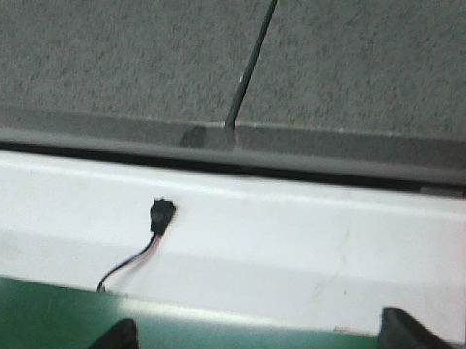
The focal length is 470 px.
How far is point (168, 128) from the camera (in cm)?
44.0
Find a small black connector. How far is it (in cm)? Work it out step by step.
Pixel: (163, 209)
Edges: (153, 231), (167, 200)
Apparent size = √((167 − 153)² + (231 − 200)²) = 34 px
Physical size ≈ 3.5 cm
Distance from the camera = focal length × physical size / apparent size = 470 × 3.5 / 34 = 48.4 cm
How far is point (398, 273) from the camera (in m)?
0.418
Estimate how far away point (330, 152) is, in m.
0.418
